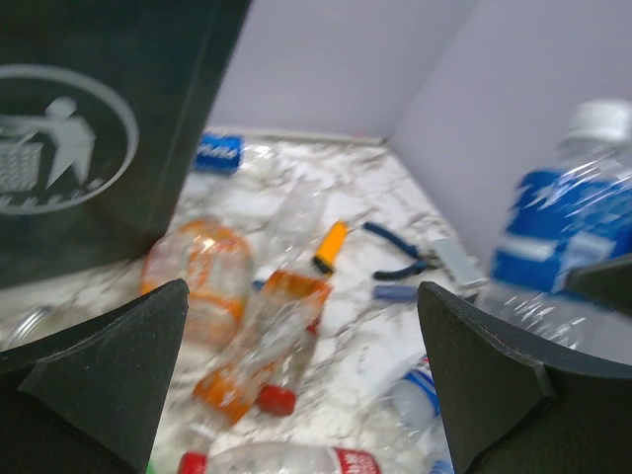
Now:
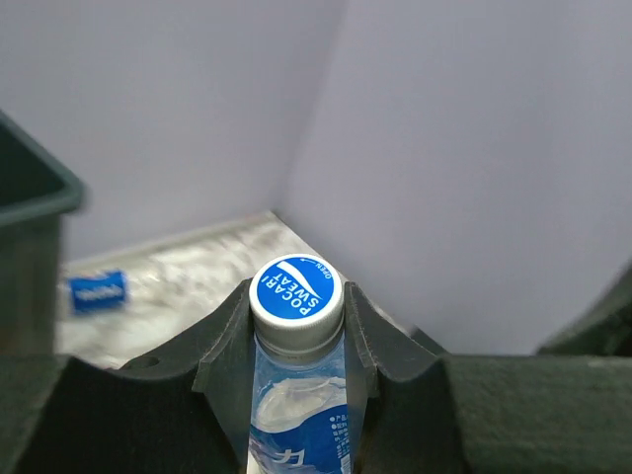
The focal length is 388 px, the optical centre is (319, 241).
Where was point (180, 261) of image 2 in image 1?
[289, 152]
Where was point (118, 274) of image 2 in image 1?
[238, 140]
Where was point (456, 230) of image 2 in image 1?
hidden
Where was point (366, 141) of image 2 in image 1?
[510, 74]
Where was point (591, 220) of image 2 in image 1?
out of view
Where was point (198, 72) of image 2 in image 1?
out of view
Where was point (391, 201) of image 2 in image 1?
[519, 146]
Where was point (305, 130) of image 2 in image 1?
[441, 55]
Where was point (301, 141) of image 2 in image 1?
[433, 67]
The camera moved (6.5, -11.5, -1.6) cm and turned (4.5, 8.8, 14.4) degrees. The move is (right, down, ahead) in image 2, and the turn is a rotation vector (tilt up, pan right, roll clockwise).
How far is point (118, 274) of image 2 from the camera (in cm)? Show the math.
Same point in image 1: (238, 140)
Lens distortion: small
With the camera's turn undone = (238, 140) rotated by (-4.5, -8.8, -14.4) degrees = (156, 199)
Parallax in y = 199 - 274 = -75 px
Pixels from centre = 199 - 241 = -42 px
Depth = (focal length · move down - pixels from centre · move ahead) / parallax = (388 · (-11.5) - (-42) · (-1.6)) / (-75) = (-4462 - 67.2) / (-75) = -4529.2 / (-75) = 60.4 cm
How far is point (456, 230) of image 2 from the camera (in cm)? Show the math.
Same point in image 1: hidden, so can't triangulate
Depth ≈ 73.4 cm
